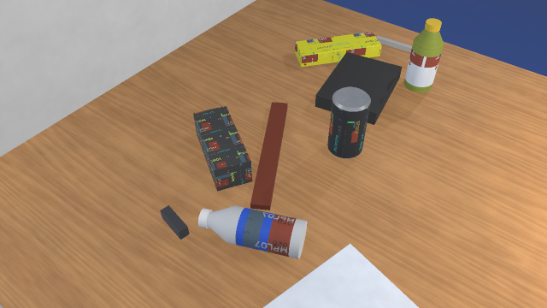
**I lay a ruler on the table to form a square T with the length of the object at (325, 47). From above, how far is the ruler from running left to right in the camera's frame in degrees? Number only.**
78

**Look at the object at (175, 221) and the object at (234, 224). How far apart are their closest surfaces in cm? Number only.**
2

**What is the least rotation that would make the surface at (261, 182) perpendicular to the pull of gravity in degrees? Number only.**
0

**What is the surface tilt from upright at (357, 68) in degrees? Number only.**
90

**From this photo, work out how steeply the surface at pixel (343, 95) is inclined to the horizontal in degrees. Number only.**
0

